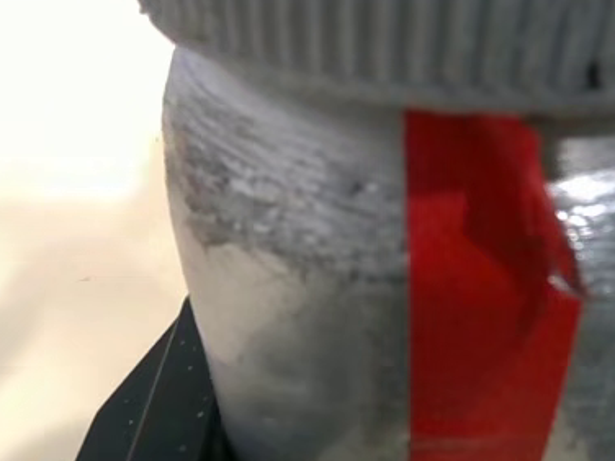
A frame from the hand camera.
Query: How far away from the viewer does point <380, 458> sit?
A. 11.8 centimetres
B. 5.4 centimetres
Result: B
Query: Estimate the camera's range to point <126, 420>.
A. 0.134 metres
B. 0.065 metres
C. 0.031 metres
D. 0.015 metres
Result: B
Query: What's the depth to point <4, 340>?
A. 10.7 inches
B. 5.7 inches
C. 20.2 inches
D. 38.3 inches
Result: A
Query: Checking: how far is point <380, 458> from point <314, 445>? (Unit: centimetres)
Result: 0.6 centimetres.
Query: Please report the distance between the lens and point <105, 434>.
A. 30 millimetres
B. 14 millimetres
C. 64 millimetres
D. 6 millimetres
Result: C
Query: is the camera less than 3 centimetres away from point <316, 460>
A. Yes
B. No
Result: B
